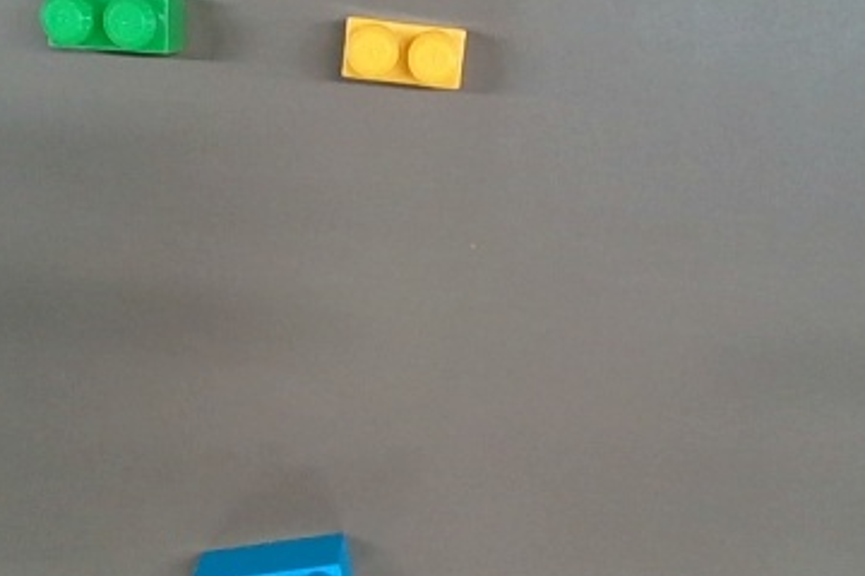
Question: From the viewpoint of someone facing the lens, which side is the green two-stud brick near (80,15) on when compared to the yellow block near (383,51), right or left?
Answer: right

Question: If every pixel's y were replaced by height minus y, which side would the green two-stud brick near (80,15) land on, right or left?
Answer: left

